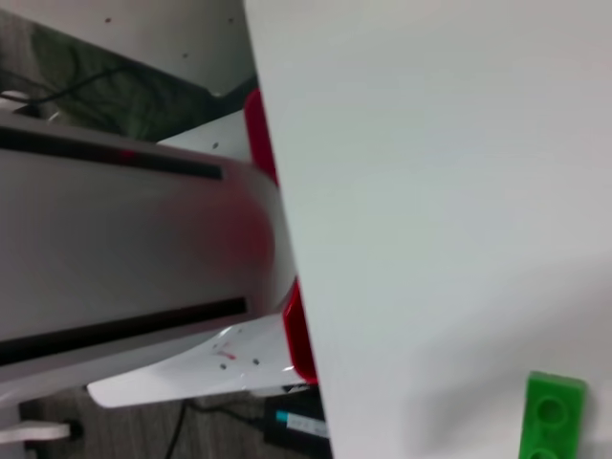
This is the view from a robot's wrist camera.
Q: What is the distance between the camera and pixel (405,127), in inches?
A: 8 inches
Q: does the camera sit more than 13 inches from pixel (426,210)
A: no
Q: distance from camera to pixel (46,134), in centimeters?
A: 46 centimeters
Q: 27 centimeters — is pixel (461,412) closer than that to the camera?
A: yes
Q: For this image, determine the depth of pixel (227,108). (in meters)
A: 1.08 meters
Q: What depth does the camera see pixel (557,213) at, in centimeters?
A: 18 centimeters
